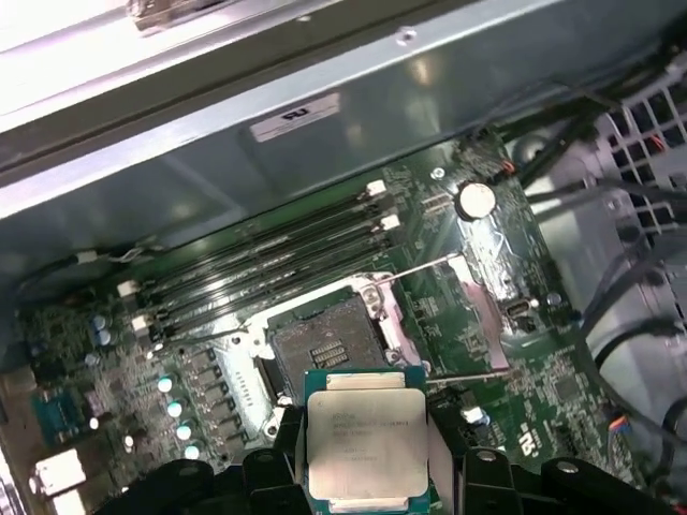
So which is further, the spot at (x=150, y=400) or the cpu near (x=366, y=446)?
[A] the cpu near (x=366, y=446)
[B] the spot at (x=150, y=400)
B
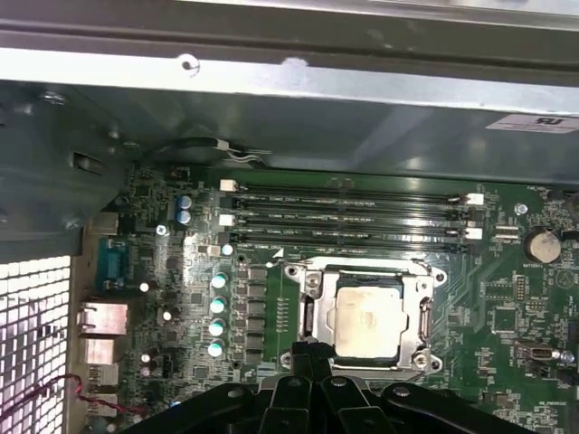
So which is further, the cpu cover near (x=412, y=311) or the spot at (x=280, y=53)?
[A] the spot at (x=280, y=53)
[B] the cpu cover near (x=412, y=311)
B
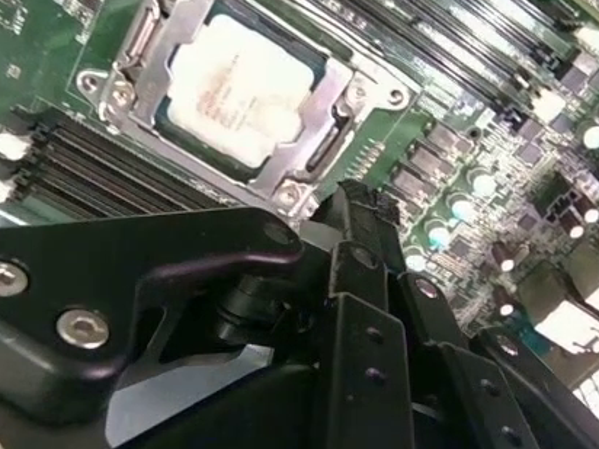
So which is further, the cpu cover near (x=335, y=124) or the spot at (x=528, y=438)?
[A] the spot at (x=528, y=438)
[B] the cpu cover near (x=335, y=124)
B
